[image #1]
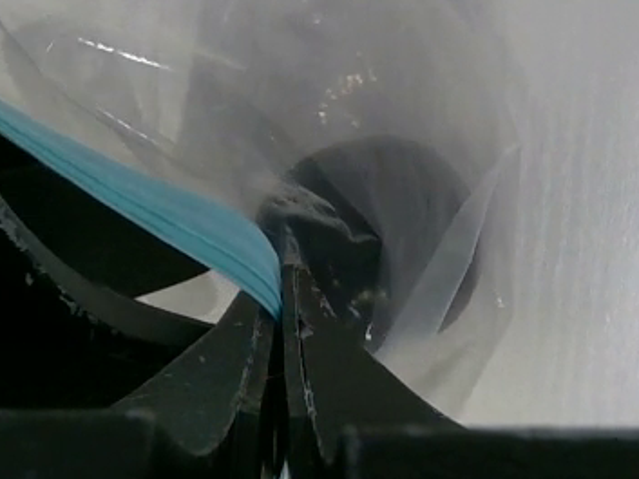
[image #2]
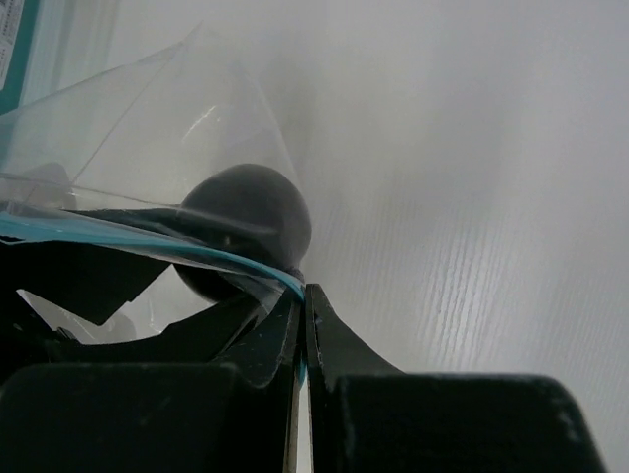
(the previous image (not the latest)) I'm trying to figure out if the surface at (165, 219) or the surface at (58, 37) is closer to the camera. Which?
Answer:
the surface at (165, 219)
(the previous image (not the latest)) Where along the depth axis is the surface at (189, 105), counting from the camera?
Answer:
around 23.9 cm
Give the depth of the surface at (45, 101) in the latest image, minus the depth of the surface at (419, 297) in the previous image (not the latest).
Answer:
9.6 cm
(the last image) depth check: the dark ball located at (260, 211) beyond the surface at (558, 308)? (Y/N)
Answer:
N
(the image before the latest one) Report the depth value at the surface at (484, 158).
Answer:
around 21.2 cm
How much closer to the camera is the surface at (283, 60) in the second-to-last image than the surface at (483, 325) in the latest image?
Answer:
5.8 cm
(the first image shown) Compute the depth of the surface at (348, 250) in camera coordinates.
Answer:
around 22.6 cm
